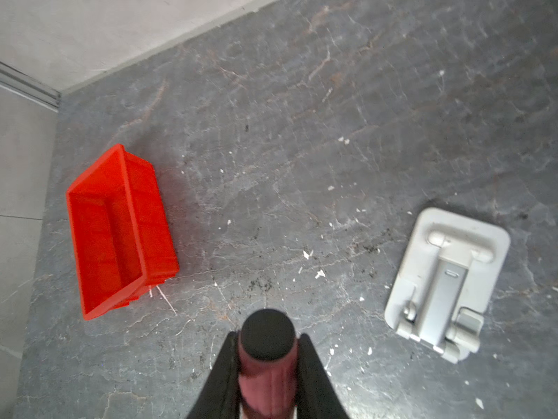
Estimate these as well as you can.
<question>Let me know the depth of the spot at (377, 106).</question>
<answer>~261 millimeters</answer>
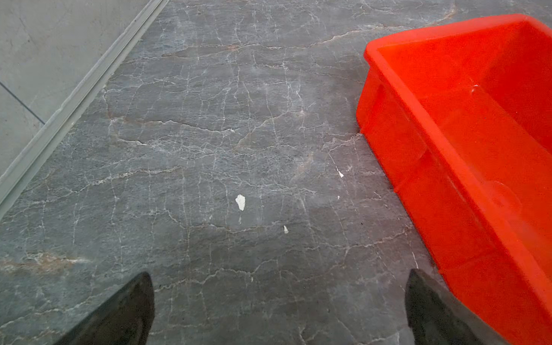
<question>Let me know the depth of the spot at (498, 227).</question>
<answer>~97 millimeters</answer>
